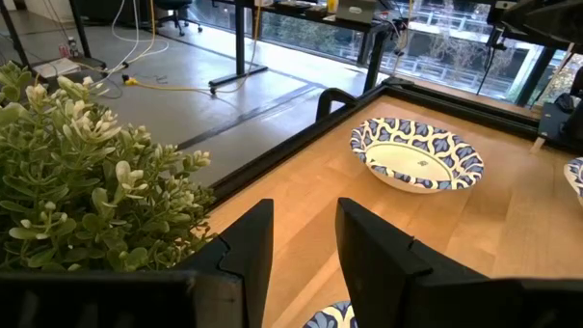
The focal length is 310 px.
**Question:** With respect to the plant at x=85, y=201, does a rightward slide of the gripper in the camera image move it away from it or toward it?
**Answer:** Away from it

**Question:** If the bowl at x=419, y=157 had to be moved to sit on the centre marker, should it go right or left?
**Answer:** Left

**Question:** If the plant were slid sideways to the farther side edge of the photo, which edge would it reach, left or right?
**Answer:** Right

